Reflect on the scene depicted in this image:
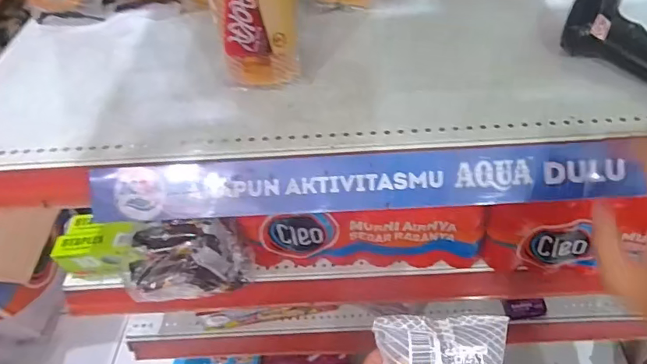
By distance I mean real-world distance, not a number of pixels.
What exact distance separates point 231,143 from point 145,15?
0.281 m

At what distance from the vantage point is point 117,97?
52.1 centimetres

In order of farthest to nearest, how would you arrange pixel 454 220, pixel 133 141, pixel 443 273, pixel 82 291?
pixel 82 291
pixel 443 273
pixel 454 220
pixel 133 141

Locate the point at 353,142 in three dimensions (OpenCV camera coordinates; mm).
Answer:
(29, -37, 432)

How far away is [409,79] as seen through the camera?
473 mm

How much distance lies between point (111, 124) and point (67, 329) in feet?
3.254

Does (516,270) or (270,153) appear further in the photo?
(516,270)

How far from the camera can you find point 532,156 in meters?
0.402

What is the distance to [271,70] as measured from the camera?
0.469 m

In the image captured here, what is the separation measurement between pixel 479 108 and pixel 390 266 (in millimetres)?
267

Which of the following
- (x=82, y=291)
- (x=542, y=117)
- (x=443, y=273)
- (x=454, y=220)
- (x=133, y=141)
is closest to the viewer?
(x=542, y=117)

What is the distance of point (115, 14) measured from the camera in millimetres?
629

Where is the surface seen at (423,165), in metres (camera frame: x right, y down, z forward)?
(0.091, -0.015, 0.418)

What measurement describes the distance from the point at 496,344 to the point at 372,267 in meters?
0.324

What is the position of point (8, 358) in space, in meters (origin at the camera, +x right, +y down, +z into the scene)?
(-0.756, 0.427, 1.256)

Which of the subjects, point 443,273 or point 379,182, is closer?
point 379,182

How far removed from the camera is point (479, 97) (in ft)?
1.446

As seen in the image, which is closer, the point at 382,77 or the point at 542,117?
the point at 542,117

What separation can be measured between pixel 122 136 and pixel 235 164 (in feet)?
0.389

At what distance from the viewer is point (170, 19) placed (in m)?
0.610

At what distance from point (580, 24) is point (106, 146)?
46.1cm

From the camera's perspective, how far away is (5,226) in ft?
3.604

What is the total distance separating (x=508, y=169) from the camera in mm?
404
